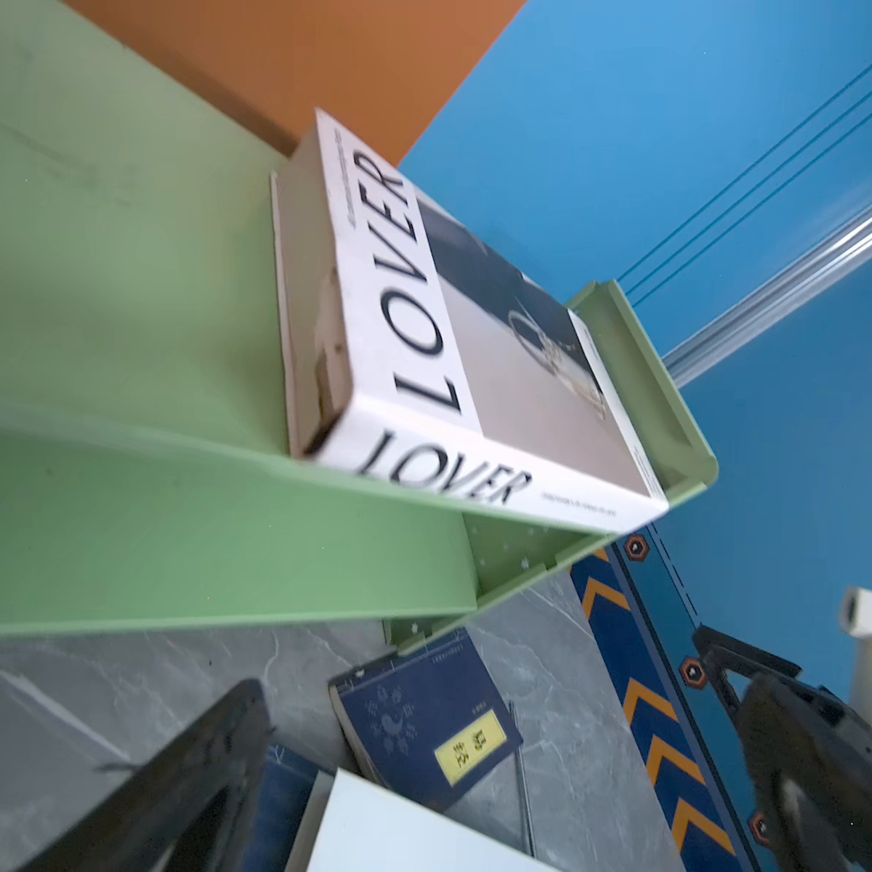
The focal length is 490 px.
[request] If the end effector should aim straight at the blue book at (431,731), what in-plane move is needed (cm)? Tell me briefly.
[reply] It needs 7.0 centimeters to the left and 36.8 centimeters down.
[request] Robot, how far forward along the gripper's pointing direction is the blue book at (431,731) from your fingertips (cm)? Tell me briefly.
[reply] Close to 23.8 centimeters.
